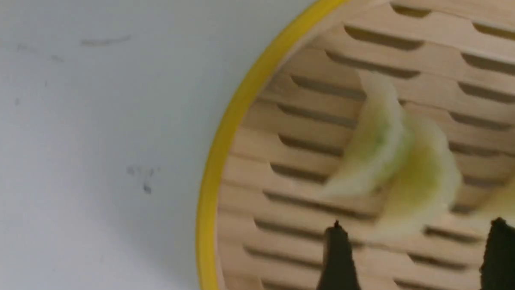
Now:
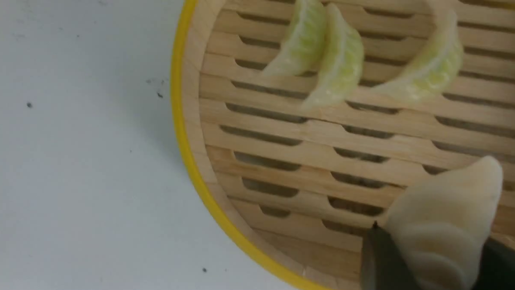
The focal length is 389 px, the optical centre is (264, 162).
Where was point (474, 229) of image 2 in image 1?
moved
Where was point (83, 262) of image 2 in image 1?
out of view
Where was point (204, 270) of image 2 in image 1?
out of view
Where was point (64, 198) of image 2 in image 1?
out of view
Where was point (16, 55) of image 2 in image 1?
out of view
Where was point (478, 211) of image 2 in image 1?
out of view
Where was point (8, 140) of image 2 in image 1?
out of view
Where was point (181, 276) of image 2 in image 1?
out of view
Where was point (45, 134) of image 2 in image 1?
out of view
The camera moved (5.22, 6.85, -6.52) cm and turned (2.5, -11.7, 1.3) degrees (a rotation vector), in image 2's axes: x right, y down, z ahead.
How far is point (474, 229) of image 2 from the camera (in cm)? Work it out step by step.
Match in image 1: it moved, so can't triangulate
Depth by eye: about 9.9 cm
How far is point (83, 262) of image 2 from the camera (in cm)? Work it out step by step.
Match in image 1: out of view, so can't triangulate
Depth by eye: about 27.9 cm
